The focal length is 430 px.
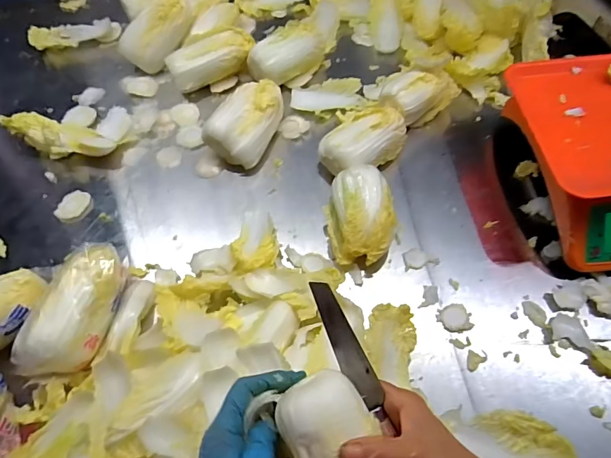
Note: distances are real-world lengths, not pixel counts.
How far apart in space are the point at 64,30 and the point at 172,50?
0.246 m

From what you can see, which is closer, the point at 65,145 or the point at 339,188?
the point at 339,188

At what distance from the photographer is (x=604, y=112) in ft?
1.710

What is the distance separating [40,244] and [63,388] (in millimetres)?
221

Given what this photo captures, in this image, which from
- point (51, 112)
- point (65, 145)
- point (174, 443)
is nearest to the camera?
point (174, 443)

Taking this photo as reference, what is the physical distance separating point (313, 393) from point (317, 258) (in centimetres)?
27.0

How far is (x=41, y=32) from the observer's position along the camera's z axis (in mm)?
816

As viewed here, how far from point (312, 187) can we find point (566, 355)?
39.4cm

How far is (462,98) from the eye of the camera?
0.701 metres

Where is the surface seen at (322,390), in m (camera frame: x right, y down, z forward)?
(0.014, 0.119, 0.317)

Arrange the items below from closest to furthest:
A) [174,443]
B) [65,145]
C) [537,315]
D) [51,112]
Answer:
[174,443], [537,315], [65,145], [51,112]

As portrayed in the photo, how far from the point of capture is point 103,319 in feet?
1.681

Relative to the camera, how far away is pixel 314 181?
643mm

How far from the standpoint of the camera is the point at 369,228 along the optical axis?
0.530 metres

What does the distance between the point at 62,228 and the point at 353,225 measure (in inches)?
15.85

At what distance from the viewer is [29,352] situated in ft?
1.541

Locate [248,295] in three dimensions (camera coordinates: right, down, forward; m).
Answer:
(-0.066, 0.078, 0.518)

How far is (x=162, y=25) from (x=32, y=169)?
29.9 centimetres

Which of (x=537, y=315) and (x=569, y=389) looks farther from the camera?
(x=537, y=315)

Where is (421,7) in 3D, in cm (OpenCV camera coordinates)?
(20.9, -39.7, 75.6)

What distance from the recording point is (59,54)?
2.712 ft

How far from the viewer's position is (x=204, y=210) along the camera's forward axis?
63.1 centimetres

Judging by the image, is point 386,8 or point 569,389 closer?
point 569,389
